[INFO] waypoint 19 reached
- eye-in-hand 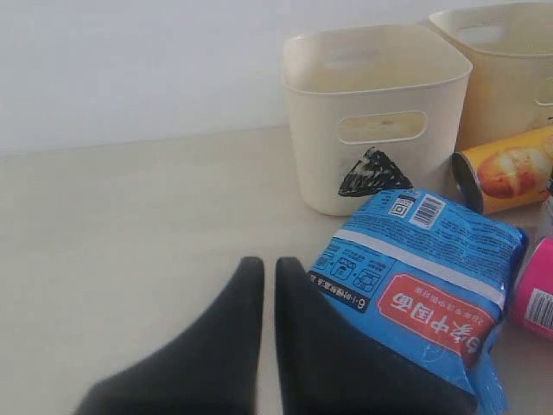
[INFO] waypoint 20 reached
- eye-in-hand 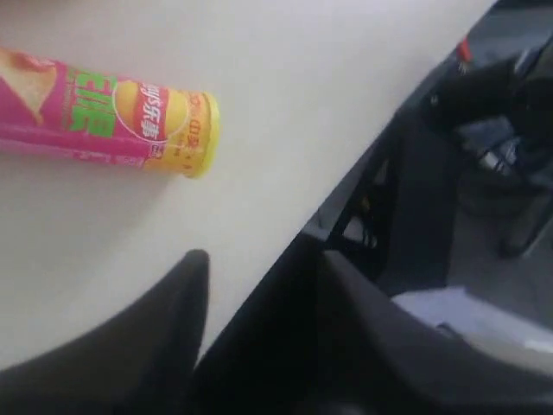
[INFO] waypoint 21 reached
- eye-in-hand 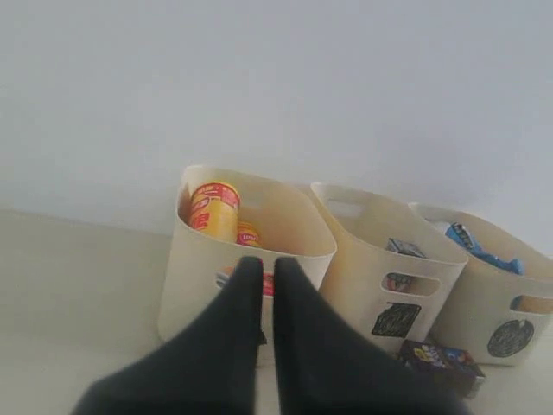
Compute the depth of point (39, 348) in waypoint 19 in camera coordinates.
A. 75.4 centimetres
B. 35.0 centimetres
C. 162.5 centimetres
B
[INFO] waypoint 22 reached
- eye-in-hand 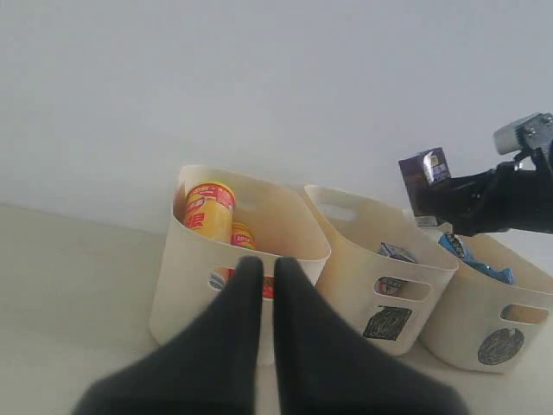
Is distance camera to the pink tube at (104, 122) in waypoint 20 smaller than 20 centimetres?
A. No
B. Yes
A
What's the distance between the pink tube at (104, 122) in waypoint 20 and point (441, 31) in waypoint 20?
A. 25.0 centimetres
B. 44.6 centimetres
B
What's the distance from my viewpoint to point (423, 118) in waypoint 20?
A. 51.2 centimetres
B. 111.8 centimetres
A
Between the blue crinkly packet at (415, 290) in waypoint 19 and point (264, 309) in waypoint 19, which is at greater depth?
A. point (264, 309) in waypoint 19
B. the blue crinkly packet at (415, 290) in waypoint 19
B
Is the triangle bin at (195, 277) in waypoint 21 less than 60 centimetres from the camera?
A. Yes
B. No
A
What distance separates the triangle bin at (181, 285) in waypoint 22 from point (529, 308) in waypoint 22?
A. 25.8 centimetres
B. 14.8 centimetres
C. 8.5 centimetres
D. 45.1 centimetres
D
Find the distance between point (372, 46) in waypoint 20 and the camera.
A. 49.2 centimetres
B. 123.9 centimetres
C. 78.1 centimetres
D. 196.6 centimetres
A
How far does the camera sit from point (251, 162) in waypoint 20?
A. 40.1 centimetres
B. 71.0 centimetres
A
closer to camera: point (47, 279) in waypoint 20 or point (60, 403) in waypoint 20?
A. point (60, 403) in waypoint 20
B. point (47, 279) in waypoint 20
A
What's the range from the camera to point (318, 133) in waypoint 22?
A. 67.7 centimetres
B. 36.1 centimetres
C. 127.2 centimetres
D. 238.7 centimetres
A
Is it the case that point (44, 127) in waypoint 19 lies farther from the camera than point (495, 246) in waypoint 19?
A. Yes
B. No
A
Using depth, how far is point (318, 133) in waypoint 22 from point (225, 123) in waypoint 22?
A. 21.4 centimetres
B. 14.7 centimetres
B
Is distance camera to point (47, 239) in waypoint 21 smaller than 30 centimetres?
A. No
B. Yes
A
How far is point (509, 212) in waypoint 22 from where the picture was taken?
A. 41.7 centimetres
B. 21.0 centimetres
A
